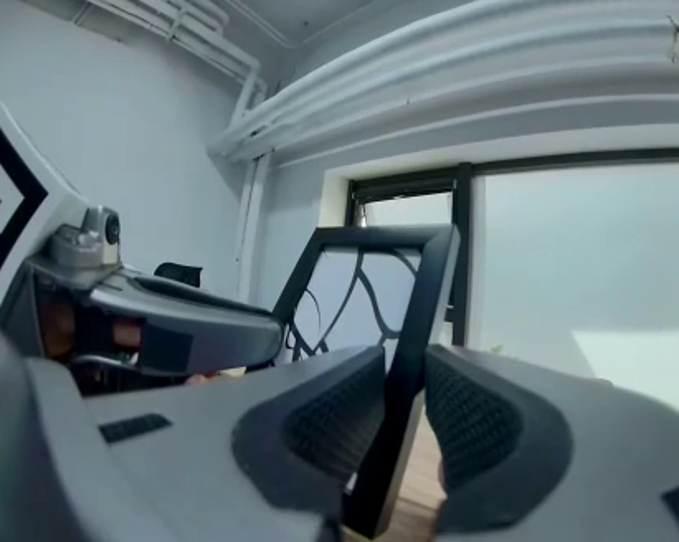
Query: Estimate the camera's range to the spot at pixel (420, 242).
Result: Looks like 5.0 inches.
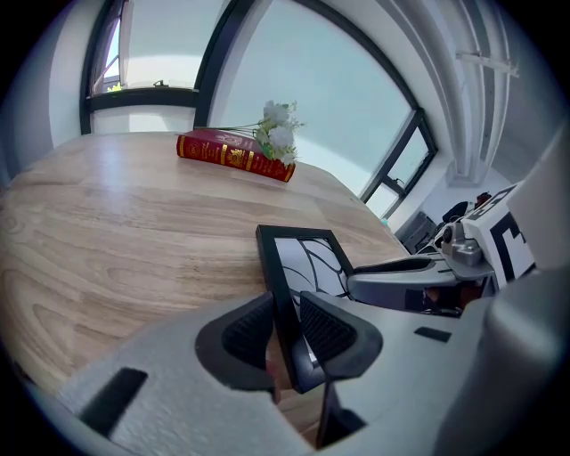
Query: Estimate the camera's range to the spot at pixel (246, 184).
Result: Looks like 9.5 inches.
